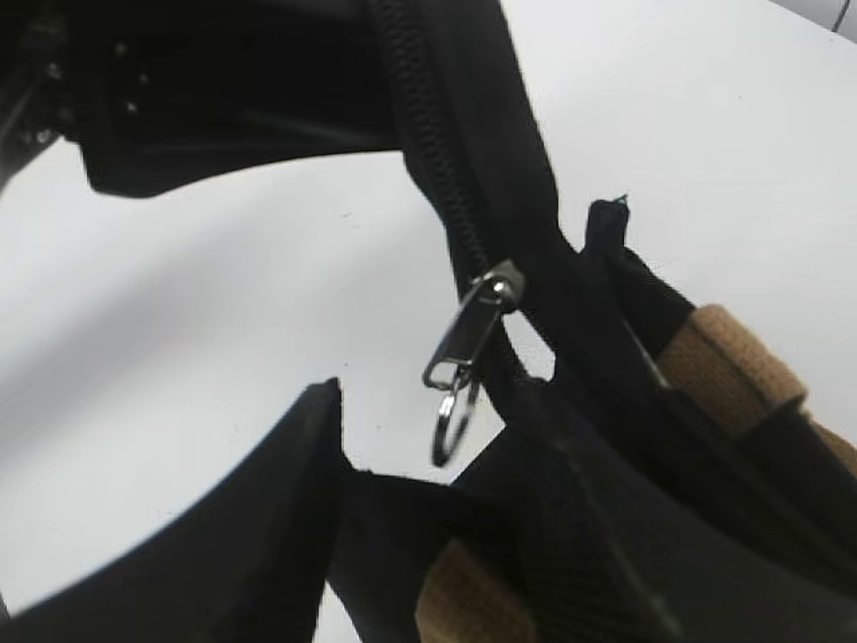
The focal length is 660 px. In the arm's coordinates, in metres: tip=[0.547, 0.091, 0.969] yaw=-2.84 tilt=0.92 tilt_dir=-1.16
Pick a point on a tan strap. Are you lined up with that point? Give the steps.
Tan strap: pixel (729, 363)
Going straight down, the gripper lands at: (480, 560)
Error right in the image ≈ 0.064 m
Error up in the image ≈ 0.019 m
Image right, in the arm's axes = (cos(yaw), sin(yaw)) = (cos(-2.84), sin(-2.84)) = (-0.955, -0.297)
Image up, in the arm's axes = (-sin(yaw), cos(yaw)) = (0.297, -0.955)
Move = error right × image right + error up × image up = 0.064 × (-0.955, -0.297) + 0.019 × (0.297, -0.955) = (-0.055, -0.037) m
New position = tip + move = (0.547, 0.091) + (-0.055, -0.037) = (0.492, 0.054) m
Distance to move = √((-0.055)² + (-0.037)²) = 0.066 m
Lined up (within 0.02 m)? 0.066 ≥ 0.02, so no
